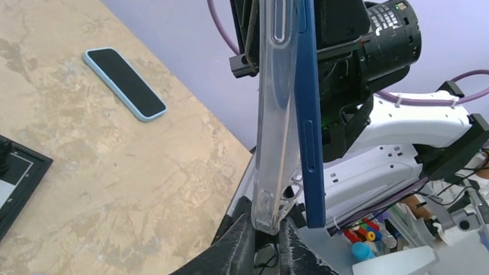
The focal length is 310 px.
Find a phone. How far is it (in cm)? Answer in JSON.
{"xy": [110, 66], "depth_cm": 54.9}
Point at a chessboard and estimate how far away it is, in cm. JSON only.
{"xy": [1, 192], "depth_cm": 31.2}
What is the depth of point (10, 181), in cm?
32.4
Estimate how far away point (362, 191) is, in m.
0.493
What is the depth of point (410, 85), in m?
0.674
